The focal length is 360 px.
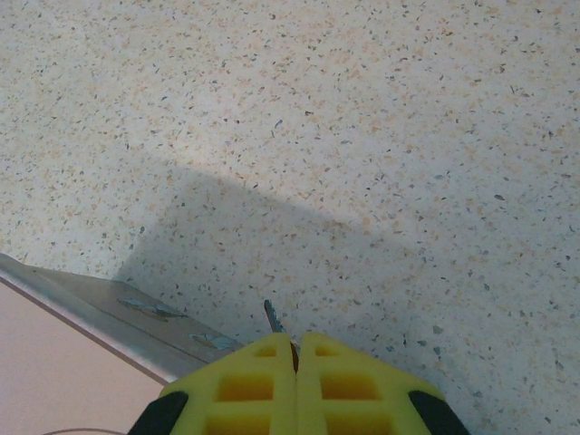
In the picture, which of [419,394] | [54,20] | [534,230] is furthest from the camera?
[54,20]

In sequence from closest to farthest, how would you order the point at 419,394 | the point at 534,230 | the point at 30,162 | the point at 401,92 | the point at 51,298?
the point at 419,394 < the point at 51,298 < the point at 534,230 < the point at 401,92 < the point at 30,162

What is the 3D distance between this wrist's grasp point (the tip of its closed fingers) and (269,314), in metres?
0.085

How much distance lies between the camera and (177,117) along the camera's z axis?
23.0cm

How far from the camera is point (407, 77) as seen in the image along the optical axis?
0.650 ft

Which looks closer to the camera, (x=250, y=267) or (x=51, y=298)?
(x=51, y=298)

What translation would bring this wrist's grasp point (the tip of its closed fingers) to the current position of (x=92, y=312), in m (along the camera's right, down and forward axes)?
(-0.067, -0.004, 0.024)

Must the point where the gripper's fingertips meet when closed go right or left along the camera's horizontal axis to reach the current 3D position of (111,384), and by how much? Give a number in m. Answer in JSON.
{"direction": "left", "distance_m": 0.054}

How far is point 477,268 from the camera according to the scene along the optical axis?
0.162 metres

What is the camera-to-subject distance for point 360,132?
0.196m

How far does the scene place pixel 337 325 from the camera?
0.170 m

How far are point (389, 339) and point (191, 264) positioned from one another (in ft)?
0.364

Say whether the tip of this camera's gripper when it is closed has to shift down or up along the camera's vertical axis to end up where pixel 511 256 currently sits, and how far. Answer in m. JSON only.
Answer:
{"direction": "up", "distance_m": 0.018}

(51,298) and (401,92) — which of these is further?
(401,92)

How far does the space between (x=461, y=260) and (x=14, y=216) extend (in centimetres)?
28.1

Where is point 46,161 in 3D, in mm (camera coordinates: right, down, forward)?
(-173, -42, 248)

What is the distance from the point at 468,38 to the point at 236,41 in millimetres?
142

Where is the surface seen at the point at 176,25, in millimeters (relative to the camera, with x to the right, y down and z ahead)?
(-83, -141, 254)

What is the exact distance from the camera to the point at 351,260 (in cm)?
17.7

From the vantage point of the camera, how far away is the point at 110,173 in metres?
0.231

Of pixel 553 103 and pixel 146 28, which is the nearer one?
pixel 553 103

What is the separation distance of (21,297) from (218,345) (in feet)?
0.249

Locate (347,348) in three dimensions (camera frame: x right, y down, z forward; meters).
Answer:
(0.013, 0.029, 0.080)

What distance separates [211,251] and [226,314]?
3.5cm

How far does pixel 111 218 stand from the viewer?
0.220m

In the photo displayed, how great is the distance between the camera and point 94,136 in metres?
0.243

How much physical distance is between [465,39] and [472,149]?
0.224 feet
